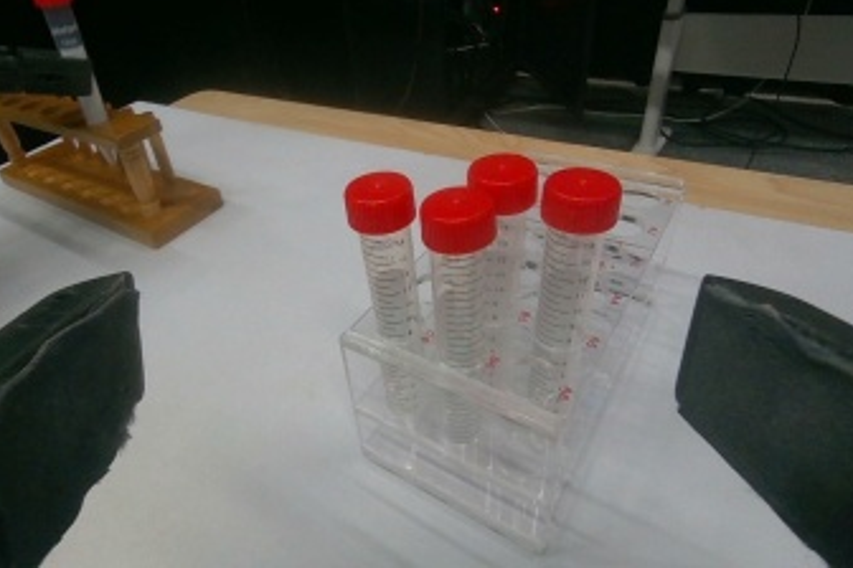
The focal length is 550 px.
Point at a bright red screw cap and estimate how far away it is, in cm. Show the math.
Position in the image: (503, 173)
Endpoints: (470, 183), (536, 183)
Size in the image = 536 - 470 = 66 px
True size ≈ 1.9 cm
Distance = focal length · true size / size in the image = 550 · 1.9 / 66 = 15.8 cm
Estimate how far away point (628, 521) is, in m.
0.20
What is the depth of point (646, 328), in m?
0.28
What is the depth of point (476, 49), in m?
1.79
